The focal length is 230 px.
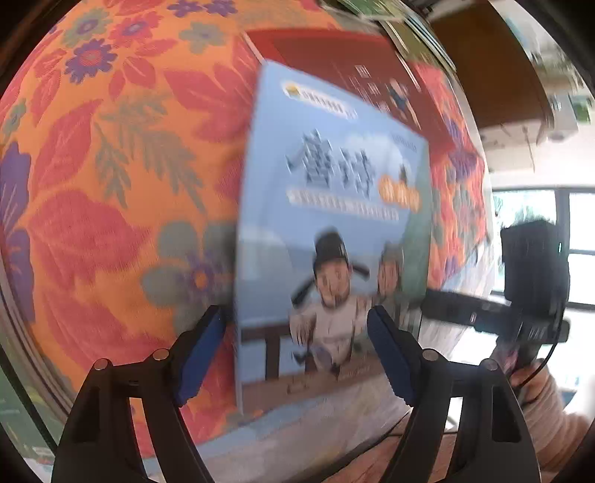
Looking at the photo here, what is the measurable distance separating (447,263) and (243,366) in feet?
0.911

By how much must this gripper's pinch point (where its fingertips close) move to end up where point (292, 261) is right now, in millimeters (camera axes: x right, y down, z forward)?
(-2, -27, -2)

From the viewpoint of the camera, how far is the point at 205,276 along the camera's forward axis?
0.113 metres

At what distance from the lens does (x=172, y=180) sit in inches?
3.86

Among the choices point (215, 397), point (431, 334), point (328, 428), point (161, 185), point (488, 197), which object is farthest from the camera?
point (488, 197)

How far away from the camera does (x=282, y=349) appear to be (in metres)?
0.130

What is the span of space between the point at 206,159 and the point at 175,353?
0.093 metres

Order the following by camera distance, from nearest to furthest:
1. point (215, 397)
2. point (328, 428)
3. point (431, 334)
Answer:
point (215, 397) → point (328, 428) → point (431, 334)

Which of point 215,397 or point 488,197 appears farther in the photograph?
point 488,197

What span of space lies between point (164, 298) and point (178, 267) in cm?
1.8

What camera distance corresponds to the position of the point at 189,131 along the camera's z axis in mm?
100

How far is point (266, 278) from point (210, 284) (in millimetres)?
30

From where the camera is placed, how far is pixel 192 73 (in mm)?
97

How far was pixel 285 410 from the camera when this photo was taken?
143 millimetres

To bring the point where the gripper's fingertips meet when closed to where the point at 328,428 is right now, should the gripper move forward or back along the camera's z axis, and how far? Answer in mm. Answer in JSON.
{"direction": "forward", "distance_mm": 36}

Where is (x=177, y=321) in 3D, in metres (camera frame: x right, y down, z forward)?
(-0.062, 0.039, 0.104)

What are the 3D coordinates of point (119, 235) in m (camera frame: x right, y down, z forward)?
(-0.084, -0.006, 0.086)

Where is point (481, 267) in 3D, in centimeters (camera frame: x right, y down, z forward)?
(40.4, 4.2, 37.4)

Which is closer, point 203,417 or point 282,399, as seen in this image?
point 203,417

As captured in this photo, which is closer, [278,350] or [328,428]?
[278,350]

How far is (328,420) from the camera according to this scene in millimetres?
166

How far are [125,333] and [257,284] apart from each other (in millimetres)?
79

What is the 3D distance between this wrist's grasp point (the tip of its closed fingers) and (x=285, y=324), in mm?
12

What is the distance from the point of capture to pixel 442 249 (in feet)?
0.814

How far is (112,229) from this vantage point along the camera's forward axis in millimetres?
84

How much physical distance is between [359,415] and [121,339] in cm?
23.4

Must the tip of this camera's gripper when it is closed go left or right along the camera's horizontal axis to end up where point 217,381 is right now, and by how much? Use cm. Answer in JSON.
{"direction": "left", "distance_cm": 4.7}
